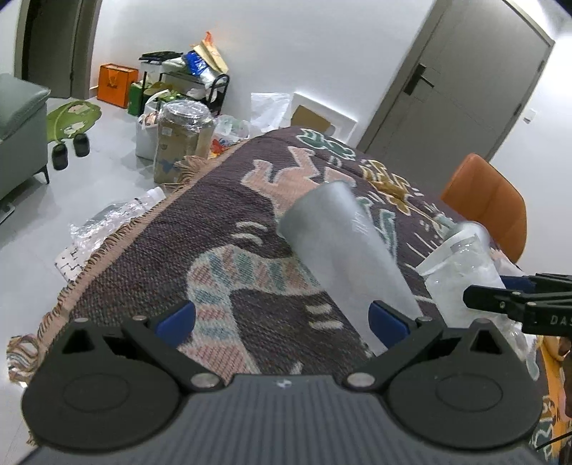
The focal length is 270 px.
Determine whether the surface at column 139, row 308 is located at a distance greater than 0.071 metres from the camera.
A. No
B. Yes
B

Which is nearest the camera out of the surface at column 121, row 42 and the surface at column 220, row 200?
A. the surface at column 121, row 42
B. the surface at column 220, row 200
B

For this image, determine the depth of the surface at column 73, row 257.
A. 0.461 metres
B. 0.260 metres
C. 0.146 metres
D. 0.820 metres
A

